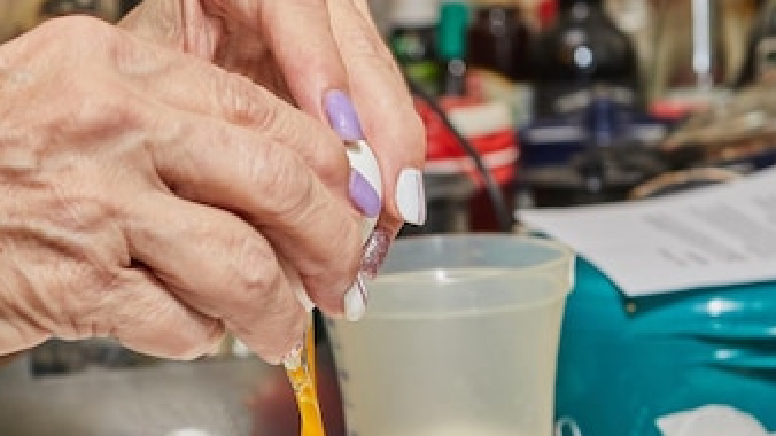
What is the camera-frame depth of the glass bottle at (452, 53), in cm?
186.1
